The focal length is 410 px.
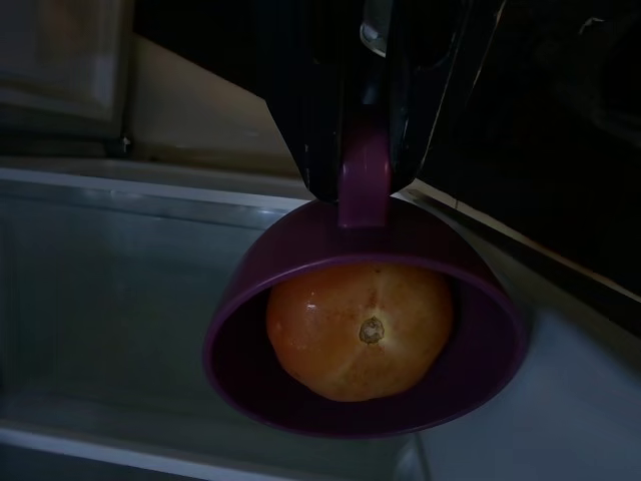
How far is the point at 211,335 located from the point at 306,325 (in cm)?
3.0

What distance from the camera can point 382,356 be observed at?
11.6cm

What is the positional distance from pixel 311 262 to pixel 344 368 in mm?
46

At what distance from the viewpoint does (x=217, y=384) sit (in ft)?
0.412

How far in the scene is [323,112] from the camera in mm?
67

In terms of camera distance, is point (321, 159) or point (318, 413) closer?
point (321, 159)

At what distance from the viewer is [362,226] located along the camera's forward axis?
8.7cm

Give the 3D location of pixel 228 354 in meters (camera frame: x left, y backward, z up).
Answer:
(0.030, -0.132, -0.038)

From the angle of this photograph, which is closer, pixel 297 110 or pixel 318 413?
pixel 297 110

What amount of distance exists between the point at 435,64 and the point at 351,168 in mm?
24

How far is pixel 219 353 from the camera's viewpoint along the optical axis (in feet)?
0.418

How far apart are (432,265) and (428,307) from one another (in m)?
0.031

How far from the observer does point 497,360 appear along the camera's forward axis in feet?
0.416

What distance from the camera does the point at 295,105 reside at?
6.6 cm

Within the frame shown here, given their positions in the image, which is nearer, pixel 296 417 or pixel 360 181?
pixel 360 181

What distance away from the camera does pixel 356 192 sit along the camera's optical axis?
8.0cm

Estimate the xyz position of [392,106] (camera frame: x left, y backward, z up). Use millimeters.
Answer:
(-13, -73, 23)

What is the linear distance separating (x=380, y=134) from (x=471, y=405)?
0.313 ft

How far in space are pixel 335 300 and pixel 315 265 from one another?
0.092ft

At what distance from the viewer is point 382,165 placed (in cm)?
7.8

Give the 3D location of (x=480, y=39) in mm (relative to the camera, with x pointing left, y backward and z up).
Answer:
(-25, -63, 30)
